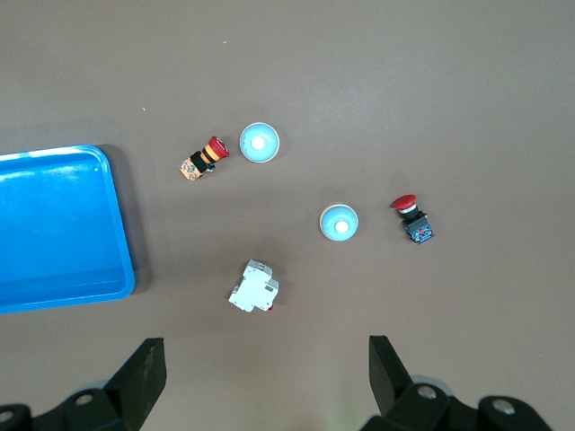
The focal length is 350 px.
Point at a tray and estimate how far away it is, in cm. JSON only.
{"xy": [65, 256], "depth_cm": 61.0}
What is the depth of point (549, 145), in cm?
56.5
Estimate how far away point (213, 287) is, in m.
0.622
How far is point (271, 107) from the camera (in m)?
0.556
